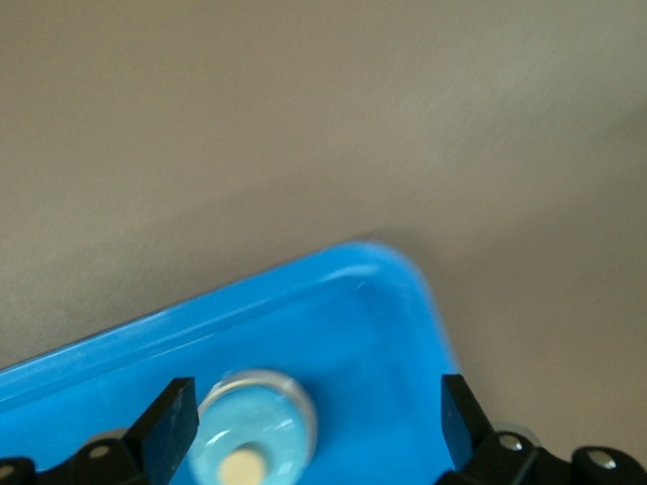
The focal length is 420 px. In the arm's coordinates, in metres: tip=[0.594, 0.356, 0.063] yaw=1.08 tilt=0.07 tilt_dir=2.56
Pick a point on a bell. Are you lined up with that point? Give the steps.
Bell: at (253, 434)
Spot straight below the gripper: (324, 333)
Gap right in the picture ≈ -0.035 m
Gap up in the picture ≈ -0.043 m
Picture right, in the arm's axes = (cos(yaw), sin(yaw)) = (cos(1.08), sin(1.08)) = (0.471, 0.882)
Picture up, in the arm's axes = (-sin(yaw), cos(yaw)) = (-0.882, 0.471)
Move = gap right * picture right + gap up * picture up = -0.035 * (0.471, 0.882) + (-0.043) * (-0.882, 0.471) = (0.021, -0.051) m
New position = tip + move = (0.594, 0.356) + (0.021, -0.051) = (0.615, 0.305) m
Distance to move = sqrt(0.021^2 + (-0.051)^2) = 0.055 m
Lined up (within 0.02 m)? 0.055 >= 0.02, so no
